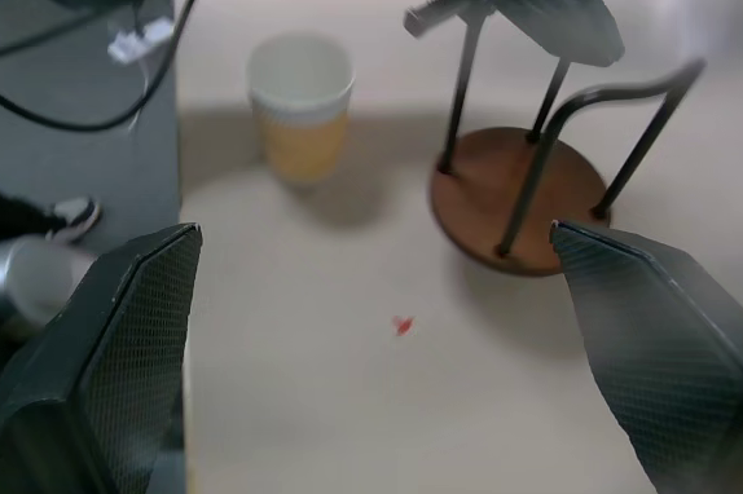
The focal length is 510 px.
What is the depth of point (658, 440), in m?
0.072
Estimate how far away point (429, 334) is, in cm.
31.1
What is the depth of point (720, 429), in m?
0.062
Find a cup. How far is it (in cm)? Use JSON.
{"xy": [302, 78], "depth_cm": 36.4}
